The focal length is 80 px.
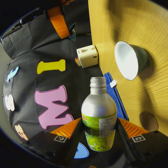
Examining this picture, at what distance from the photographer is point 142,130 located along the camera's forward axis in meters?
0.065

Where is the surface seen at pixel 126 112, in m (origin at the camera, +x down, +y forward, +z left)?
(0.166, 0.327, -0.207)

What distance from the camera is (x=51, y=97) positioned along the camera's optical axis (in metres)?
0.596

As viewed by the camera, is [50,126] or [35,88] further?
[35,88]

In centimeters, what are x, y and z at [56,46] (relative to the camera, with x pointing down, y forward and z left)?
(-53.9, 85.5, 38.0)

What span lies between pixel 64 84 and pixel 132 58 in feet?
1.964

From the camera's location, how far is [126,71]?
0.132 meters

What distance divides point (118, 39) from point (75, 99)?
0.520 metres

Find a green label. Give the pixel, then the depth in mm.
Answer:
[99, 116], 99 mm

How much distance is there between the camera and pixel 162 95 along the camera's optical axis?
8.9 centimetres

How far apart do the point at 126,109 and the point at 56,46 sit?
3.480ft

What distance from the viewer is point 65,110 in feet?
1.786

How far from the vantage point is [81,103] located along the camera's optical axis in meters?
0.566

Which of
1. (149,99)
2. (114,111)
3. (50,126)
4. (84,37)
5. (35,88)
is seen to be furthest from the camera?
(84,37)

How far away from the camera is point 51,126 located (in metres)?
0.483

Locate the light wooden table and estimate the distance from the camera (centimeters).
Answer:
(162,75), 8.2 centimeters

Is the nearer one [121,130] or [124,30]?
[121,130]

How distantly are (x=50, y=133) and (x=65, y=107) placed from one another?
50.5 centimetres

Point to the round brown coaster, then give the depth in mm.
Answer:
(148, 121), 144 mm

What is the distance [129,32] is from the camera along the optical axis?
12.1 centimetres
